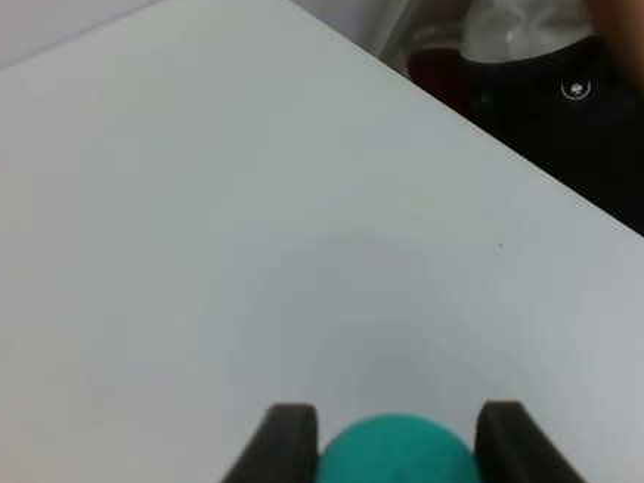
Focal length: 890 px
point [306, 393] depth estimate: 459 mm
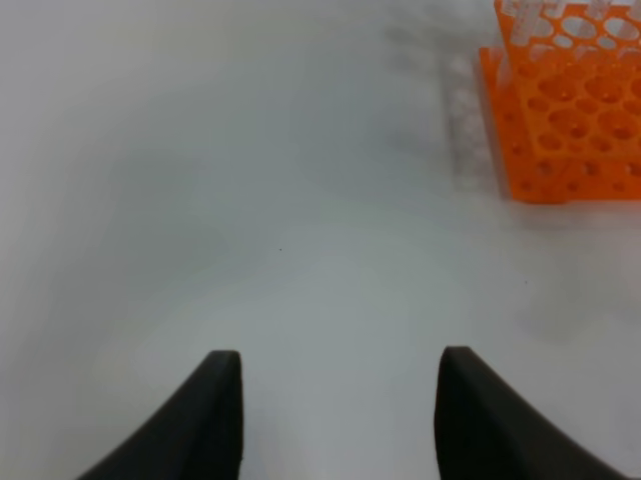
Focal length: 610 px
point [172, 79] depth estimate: 515 mm
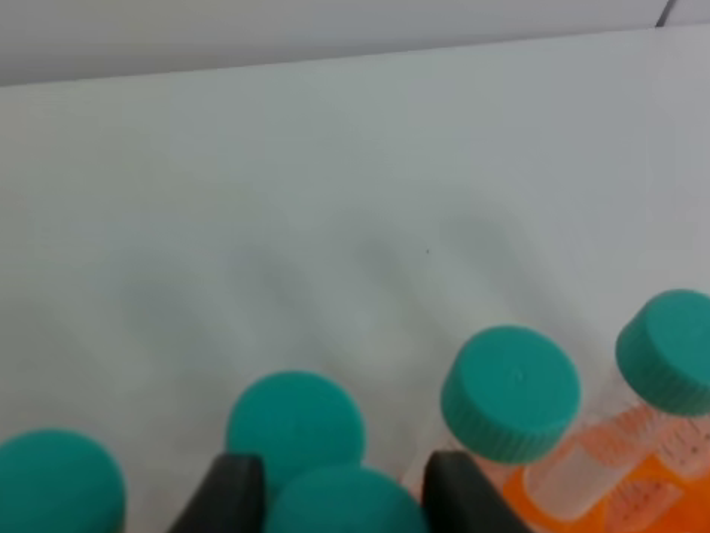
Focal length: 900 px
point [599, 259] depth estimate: 317 mm
